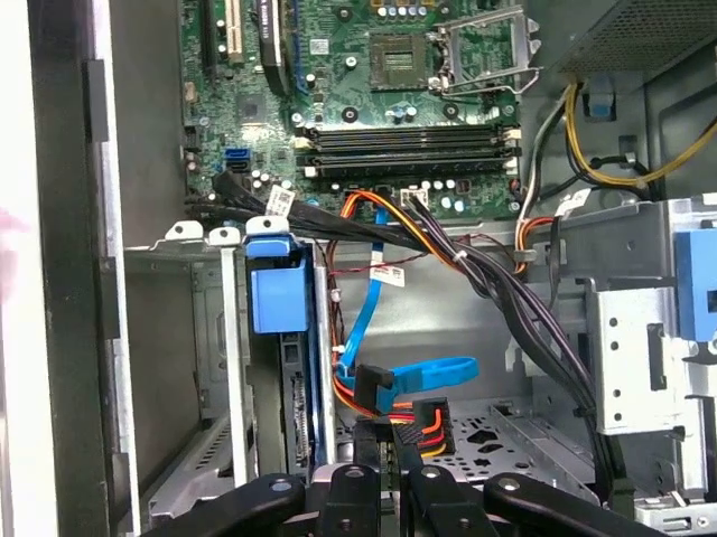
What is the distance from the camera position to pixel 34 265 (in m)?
0.335

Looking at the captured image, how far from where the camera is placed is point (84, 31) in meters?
0.166

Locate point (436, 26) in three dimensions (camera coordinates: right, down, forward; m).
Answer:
(0.059, -0.183, 0.326)

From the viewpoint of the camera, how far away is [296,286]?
0.184 meters

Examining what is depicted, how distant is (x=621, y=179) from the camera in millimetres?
290

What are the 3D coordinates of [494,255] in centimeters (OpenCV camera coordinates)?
(10.5, -1.4, 33.7)

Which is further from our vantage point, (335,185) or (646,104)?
(646,104)

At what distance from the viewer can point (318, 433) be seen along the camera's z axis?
0.194m

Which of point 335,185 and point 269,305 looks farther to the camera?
point 335,185

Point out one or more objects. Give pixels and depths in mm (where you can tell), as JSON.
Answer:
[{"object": "disk", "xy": [278, 300], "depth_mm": 183}, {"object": "blue flat cable", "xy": [415, 375]}]

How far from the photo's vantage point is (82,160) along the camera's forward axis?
0.537 feet

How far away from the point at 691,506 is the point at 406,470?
0.146 meters

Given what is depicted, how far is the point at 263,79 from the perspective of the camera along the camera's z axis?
323 mm

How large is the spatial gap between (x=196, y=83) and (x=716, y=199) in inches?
12.49

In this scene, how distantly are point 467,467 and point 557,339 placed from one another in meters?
0.090

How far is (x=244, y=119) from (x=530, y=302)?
0.759 ft

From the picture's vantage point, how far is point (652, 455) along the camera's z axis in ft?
0.672
